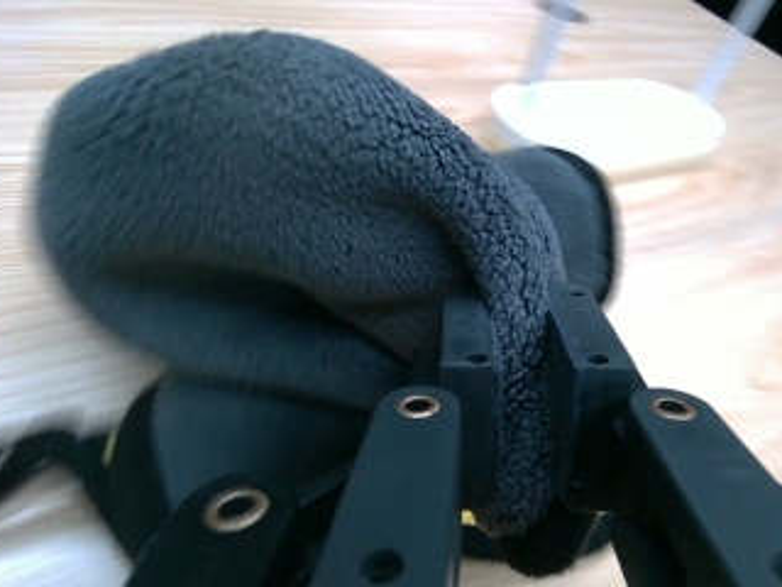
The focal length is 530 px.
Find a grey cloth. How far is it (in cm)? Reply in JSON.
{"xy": [272, 209], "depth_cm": 9.2}
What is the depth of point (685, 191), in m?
0.33
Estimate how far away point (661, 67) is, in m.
0.47
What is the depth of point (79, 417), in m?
0.16
